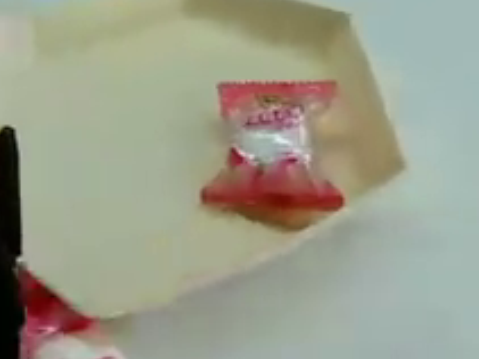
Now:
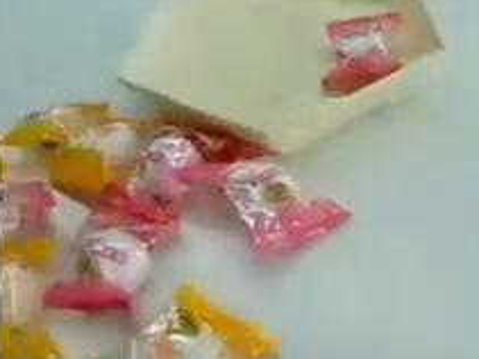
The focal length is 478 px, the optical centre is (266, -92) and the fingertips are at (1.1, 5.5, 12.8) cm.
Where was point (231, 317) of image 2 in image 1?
out of view
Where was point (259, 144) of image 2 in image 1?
[83, 308]
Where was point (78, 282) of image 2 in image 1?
out of view
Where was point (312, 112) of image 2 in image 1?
[183, 244]
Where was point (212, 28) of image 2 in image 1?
[69, 55]
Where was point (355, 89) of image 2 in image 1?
[255, 216]
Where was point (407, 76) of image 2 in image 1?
[343, 217]
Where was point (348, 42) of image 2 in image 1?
[255, 133]
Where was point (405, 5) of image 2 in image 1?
[344, 70]
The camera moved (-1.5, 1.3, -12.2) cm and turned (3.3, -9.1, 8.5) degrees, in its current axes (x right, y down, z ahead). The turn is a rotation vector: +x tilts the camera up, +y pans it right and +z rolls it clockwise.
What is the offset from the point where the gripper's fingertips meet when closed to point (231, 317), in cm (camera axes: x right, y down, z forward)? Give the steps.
Match in image 1: out of view, so can't triangulate
Depth by eye ≈ 13.2 cm
Right of the camera ≈ -1.3 cm
Down from the camera ≈ 15.5 cm
Offset = (right, down, depth) - fingertips = (-1.3, 15.5, 13.2) - (1.1, 5.5, 12.8) = (-2.4, 10.0, 0.4) cm
Between the fingers? no
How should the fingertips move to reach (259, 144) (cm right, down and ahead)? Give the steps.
Match in image 1: (83, 308)
Lens distortion: too large to triangulate
Depth by eye ≈ 21.7 cm
Right of the camera ≈ -0.3 cm
Down from the camera ≈ 11.7 cm
Offset = (right, down, depth) - fingertips = (-0.3, 11.7, 21.7) - (1.1, 5.5, 12.8) = (-1.4, 6.2, 8.9) cm
Between the fingers? no
